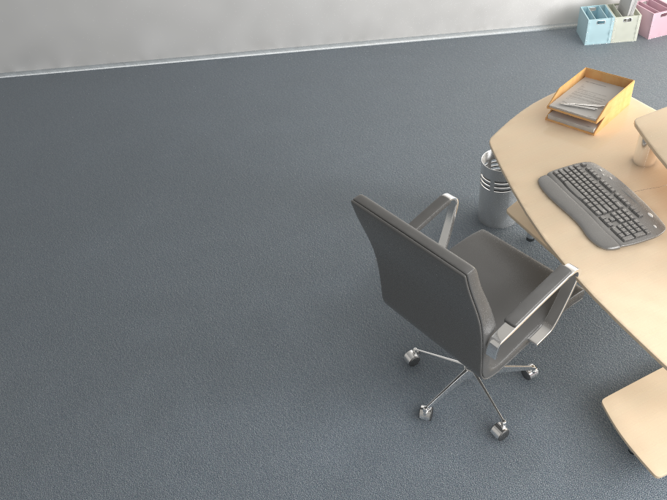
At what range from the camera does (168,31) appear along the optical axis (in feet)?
17.2

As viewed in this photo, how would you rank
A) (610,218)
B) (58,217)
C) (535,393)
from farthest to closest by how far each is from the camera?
(58,217) > (535,393) > (610,218)

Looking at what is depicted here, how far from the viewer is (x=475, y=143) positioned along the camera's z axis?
13.3 feet

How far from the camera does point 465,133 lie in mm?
4140

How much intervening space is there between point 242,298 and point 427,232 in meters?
1.05

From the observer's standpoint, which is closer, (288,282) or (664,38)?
(288,282)

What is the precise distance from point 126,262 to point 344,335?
135 centimetres

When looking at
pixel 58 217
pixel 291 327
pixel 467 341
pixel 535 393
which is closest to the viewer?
pixel 467 341

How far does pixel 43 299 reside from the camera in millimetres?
3396

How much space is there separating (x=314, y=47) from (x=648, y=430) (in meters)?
3.94

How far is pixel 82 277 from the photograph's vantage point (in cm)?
349

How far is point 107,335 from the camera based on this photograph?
10.4ft

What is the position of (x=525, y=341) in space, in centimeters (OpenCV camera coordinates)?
(66, 31, 223)

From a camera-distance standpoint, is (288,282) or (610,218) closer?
(610,218)

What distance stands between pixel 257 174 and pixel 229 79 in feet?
4.48

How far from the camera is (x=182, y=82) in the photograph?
5.12 m

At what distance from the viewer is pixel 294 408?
273cm

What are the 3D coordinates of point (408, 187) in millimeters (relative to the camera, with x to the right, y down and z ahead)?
(434, -361, 3784)

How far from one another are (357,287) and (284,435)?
34.7 inches

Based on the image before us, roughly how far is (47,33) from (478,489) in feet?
16.0

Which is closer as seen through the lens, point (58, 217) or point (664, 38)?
point (58, 217)

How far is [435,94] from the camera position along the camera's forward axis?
14.9 feet

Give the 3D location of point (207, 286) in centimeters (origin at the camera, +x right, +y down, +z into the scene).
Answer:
(-65, 19, 334)
